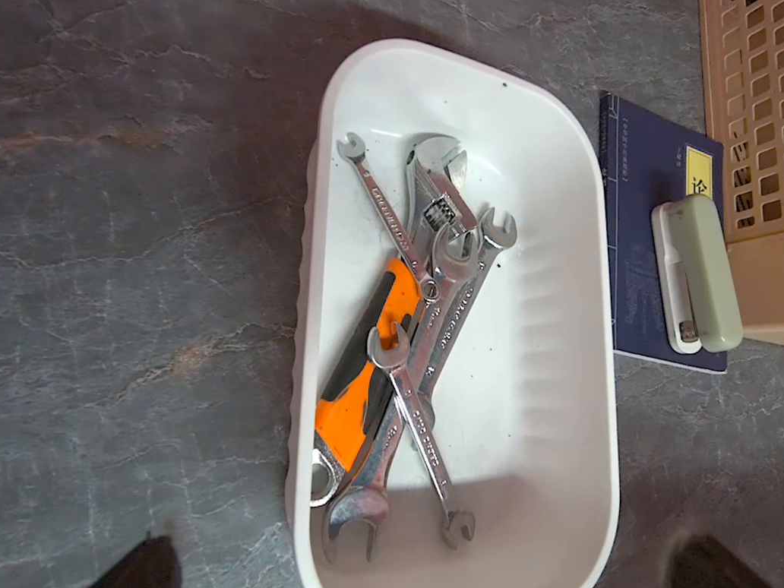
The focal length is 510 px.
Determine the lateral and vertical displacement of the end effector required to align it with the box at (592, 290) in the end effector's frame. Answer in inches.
The sideways and vertical offset from the gripper's axis to the box at (592, 290) is 3.7 inches to the right and 2.0 inches down.
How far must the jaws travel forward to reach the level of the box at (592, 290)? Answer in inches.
7.3 inches along the approach axis.
